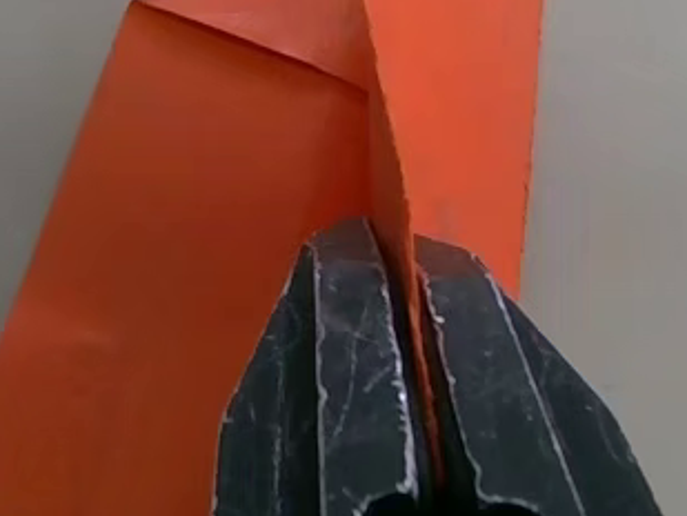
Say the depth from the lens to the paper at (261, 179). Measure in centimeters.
~11 cm

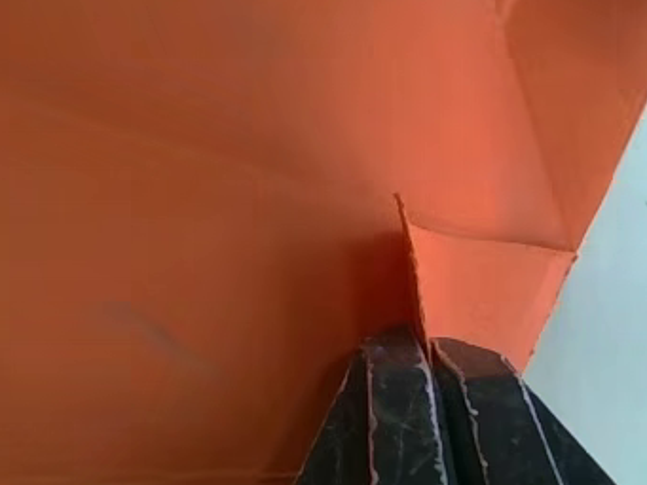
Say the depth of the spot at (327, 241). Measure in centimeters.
~10 cm

